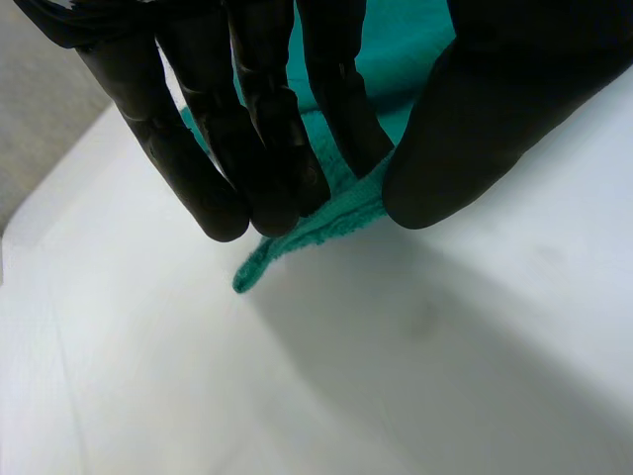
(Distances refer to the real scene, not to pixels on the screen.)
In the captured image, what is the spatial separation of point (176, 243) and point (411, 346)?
0.642 ft

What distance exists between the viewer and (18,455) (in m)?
0.274

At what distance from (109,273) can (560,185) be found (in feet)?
1.053

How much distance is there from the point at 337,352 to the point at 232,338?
0.225ft

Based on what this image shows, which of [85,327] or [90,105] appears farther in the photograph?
[90,105]

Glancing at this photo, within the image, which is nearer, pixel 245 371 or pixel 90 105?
pixel 245 371

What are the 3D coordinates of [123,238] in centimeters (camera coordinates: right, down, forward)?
(-16.8, -0.2, 33.3)

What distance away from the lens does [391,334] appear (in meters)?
0.165

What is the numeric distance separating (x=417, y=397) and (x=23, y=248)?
48.9cm

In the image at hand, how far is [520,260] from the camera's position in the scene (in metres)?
0.151

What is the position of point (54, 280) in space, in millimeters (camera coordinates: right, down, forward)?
(-250, 38, 367)

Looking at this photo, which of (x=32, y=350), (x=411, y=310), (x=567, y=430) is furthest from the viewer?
(x=32, y=350)

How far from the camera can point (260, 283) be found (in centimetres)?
21.9

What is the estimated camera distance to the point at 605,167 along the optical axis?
0.150m

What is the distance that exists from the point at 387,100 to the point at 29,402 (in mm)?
339

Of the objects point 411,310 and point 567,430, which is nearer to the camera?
point 567,430

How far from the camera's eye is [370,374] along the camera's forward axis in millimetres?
163

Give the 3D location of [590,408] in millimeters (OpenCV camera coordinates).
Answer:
(88, 54, 123)

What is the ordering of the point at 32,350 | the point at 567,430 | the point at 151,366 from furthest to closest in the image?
the point at 32,350, the point at 151,366, the point at 567,430

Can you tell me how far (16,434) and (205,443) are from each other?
0.195 meters

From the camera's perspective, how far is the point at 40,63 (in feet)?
1.561

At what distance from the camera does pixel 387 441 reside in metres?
0.149

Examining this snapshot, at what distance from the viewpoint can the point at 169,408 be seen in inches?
8.60
